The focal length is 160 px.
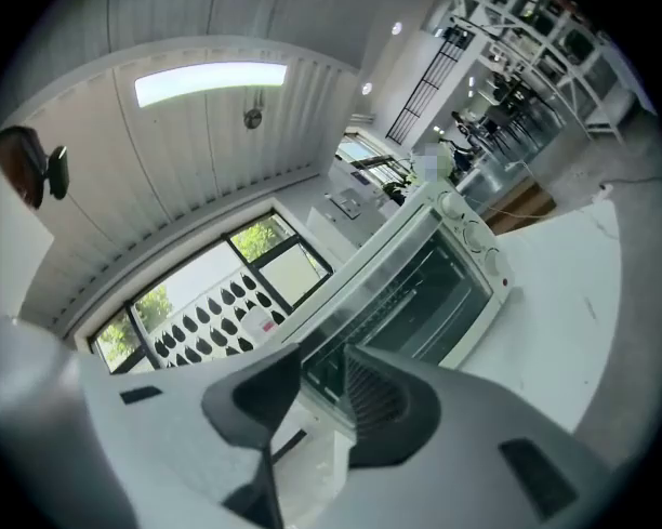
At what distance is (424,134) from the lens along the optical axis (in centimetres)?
473.0

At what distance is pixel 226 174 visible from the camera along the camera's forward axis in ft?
5.930

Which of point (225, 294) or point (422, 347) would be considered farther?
point (225, 294)

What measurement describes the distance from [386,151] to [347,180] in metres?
4.220

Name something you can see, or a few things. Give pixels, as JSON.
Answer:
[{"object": "oven", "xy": [426, 293]}]

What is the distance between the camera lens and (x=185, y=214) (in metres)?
1.677

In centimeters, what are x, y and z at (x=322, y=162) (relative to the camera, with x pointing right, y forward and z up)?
(-15.1, 297.9, 203.7)

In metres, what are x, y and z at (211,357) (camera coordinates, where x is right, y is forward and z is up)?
(-1.400, 1.502, -1.097)

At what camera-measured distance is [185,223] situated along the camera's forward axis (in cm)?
162.9

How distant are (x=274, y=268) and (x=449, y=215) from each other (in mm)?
2277

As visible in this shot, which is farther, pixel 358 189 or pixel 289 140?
pixel 358 189

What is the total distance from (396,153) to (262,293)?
7.096 m

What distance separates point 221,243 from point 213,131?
1.490 metres

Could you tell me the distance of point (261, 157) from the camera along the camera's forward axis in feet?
6.631

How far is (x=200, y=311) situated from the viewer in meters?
1.673

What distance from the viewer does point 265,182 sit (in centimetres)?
243.6

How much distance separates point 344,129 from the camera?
7.736 ft

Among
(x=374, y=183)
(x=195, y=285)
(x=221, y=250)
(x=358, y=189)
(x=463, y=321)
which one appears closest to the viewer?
(x=463, y=321)
